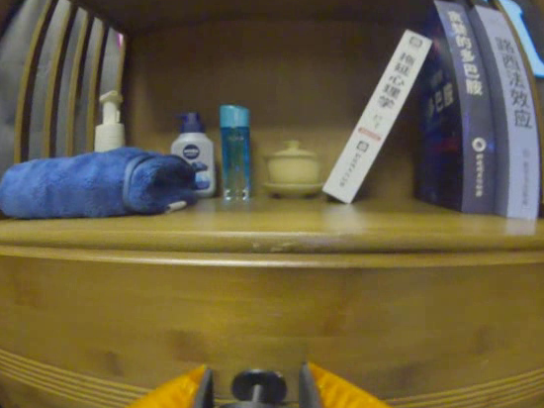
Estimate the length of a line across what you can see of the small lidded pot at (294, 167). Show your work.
Physical size: about 6.8 cm
Edges: (266, 168), (320, 168)
Apparent size = 320 - 266 = 54 px
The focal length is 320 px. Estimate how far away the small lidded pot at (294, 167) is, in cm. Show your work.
Distance from the camera = focal length * physical size / apparent size = 320 * 6.8 / 54 = 40.3 cm
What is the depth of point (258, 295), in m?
0.15
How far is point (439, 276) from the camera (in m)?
0.14
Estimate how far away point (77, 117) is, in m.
0.37
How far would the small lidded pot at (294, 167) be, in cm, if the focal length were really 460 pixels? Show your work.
Distance from the camera = focal length * physical size / apparent size = 460 * 6.8 / 54 = 57.9 cm
